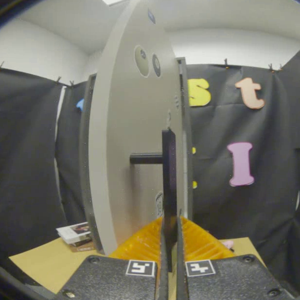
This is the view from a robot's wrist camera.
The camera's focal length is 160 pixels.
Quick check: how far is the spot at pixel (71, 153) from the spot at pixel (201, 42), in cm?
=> 174.4 cm
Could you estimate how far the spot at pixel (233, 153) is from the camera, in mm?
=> 930 mm
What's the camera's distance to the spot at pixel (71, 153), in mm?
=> 1134 mm
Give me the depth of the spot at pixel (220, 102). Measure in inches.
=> 38.2 in
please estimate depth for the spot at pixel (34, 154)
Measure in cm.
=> 95.8 cm
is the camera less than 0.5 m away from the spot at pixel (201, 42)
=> No
